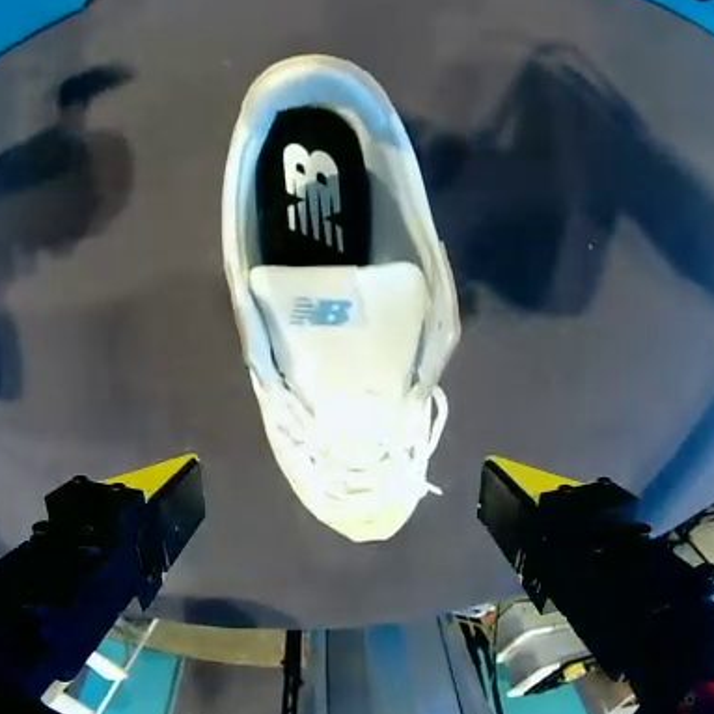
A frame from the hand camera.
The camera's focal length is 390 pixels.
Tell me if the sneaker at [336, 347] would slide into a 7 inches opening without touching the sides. yes
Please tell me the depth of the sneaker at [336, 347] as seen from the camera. The camera is separated from the sneaker at [336, 347] by 6.0 inches.
